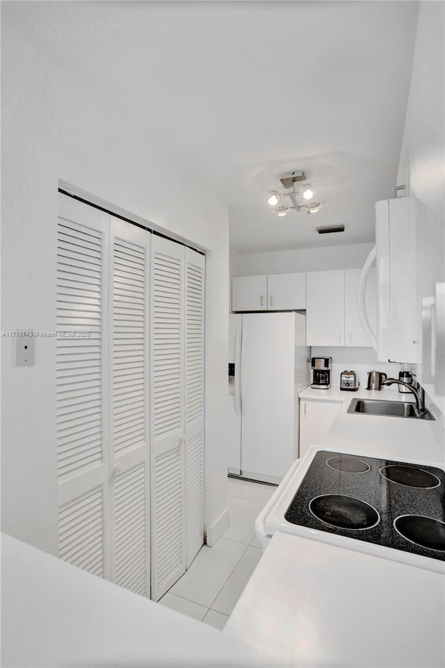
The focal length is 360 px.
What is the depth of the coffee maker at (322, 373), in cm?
396.7
